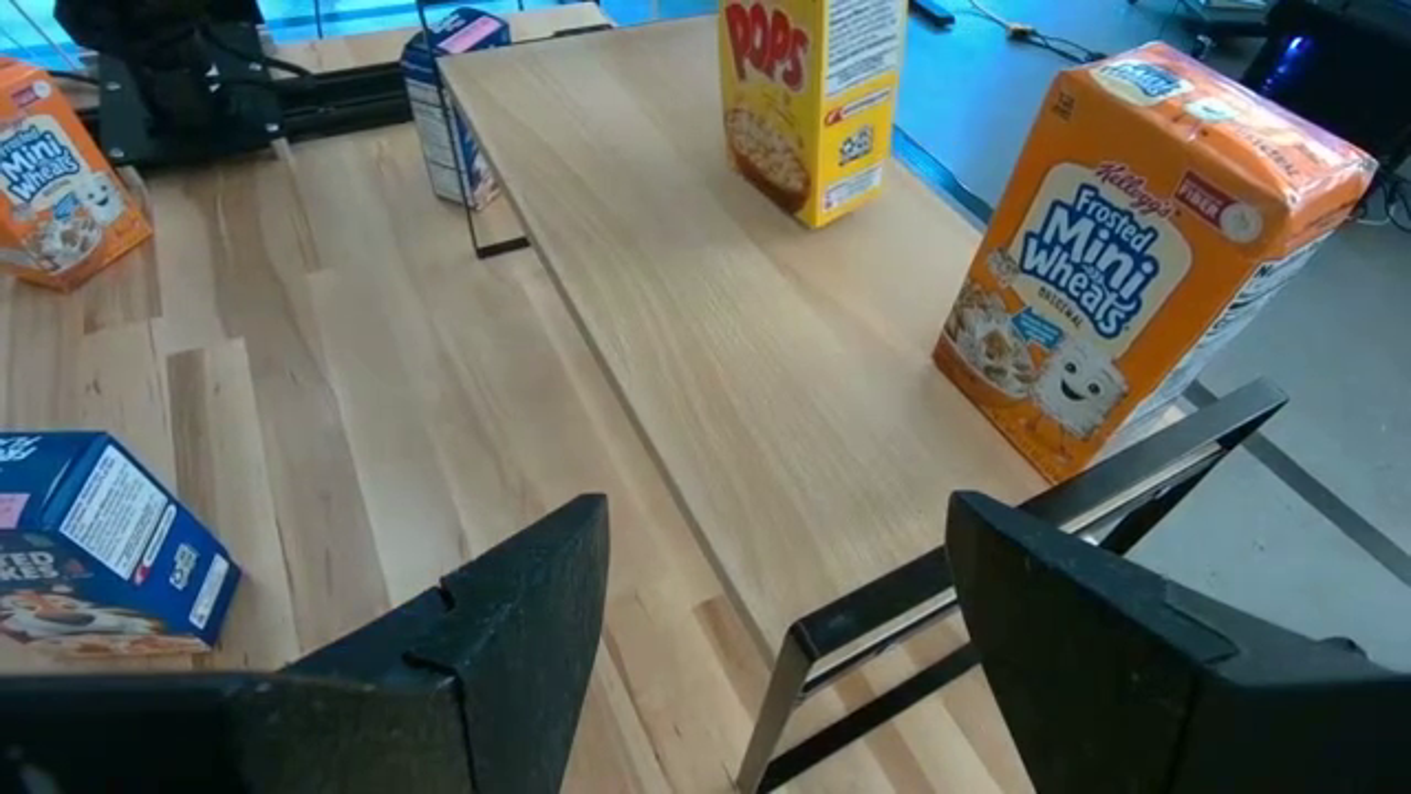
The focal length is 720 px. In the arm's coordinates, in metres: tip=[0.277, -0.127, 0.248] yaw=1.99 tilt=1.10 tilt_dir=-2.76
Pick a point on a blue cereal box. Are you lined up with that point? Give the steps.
Blue cereal box: at (120, 574)
Going straight down, the gripper lands: below the picture
Error right in the picture ≈ -0.232 m
Error up in the picture ≈ 0.073 m
Picture right, in the arm's axes = (cos(yaw), sin(yaw)) = (cos(1.99), sin(1.99)) = (-0.407, 0.913)
Picture up, in the arm's axes = (-sin(yaw), cos(yaw)) = (-0.913, -0.407)
Move = error right * picture right + error up * picture up = -0.232 * (-0.407, 0.913) + 0.073 * (-0.913, -0.407) = (0.028, -0.242) m
Target = tip + move = (0.277, -0.127) + (0.028, -0.242) = (0.305, -0.369) m
Distance to move = sqrt(0.028^2 + (-0.242)^2) = 0.244 m
Lined up (within 0.02 m)? 0.244 >= 0.02, so no
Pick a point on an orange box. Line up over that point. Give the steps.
Orange box: at (1182, 190)
Going straight down, the gripper lands: below the picture
Error right in the picture ≈ 0.108 m
Error up in the picture ≈ 0.102 m
Picture right, in the arm's axes = (cos(yaw), sin(yaw)) = (cos(1.99), sin(1.99)) = (-0.407, 0.913)
Picture up, in the arm's axes = (-sin(yaw), cos(yaw)) = (-0.913, -0.407)
Move = error right * picture right + error up * picture up = 0.108 * (-0.407, 0.913) + 0.102 * (-0.913, -0.407) = (-0.137, 0.057) m
Target = tip + move = (0.277, -0.127) + (-0.137, 0.057) = (0.140, -0.070) m
Distance to move = sqrt((-0.137)^2 + 0.057^2) = 0.148 m
Lined up already (within 0.02 m)? 0.148 >= 0.02, so no
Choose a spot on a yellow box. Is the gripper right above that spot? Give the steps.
Yellow box: at (810, 51)
Going straight down, the gripper lands: below the picture
Error right in the picture ≈ 0.027 m
Error up in the picture ≈ 0.229 m
Picture right, in the arm's axes = (cos(yaw), sin(yaw)) = (cos(1.99), sin(1.99)) = (-0.407, 0.913)
Picture up, in the arm's axes = (-sin(yaw), cos(yaw)) = (-0.913, -0.407)
Move = error right * picture right + error up * picture up = 0.027 * (-0.407, 0.913) + 0.229 * (-0.913, -0.407) = (-0.220, -0.069) m
Target = tip + move = (0.277, -0.127) + (-0.220, -0.069) = (0.057, -0.196) m
Distance to move = sqrt((-0.220)^2 + (-0.069)^2) = 0.231 m
Lined up (within 0.02 m)? 0.231 >= 0.02, so no
